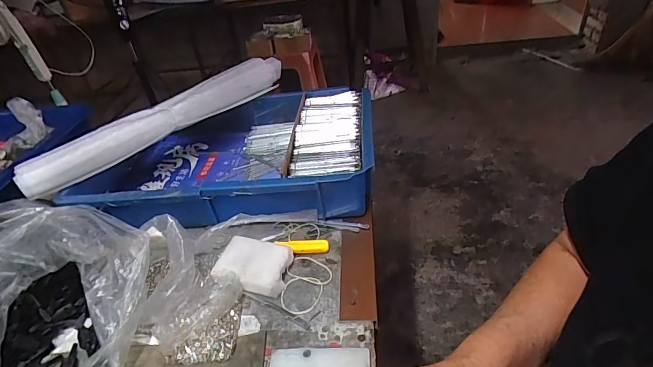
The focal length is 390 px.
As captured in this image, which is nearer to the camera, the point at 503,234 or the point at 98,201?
the point at 98,201

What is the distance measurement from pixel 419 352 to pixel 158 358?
2.606ft

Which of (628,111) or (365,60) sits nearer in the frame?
(628,111)

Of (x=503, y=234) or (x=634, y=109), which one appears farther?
(x=634, y=109)

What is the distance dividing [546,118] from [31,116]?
1755 mm

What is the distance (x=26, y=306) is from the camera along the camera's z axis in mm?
417

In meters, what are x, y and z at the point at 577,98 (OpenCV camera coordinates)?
(1.108, -0.377, 1.724)

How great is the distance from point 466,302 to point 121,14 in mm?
1714

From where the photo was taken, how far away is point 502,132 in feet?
5.394

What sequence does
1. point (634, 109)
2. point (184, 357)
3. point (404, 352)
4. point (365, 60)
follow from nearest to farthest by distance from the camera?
1. point (184, 357)
2. point (404, 352)
3. point (634, 109)
4. point (365, 60)

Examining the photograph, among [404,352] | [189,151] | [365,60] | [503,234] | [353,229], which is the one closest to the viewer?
[353,229]

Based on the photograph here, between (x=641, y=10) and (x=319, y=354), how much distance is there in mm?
2152

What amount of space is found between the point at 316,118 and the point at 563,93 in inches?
62.99

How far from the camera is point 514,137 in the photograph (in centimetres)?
160.6

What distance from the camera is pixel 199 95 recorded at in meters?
0.622

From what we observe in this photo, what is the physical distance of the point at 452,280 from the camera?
1161 mm

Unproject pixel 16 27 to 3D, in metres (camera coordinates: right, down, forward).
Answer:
(-1.195, -0.601, 1.506)

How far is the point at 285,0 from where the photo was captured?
1657 mm

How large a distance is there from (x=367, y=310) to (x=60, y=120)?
68.1 cm

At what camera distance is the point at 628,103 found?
62.49 inches

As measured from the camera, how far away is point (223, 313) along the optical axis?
412 mm

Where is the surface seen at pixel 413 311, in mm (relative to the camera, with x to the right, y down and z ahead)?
(244, 360, 1101)

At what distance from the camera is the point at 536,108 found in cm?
173.1
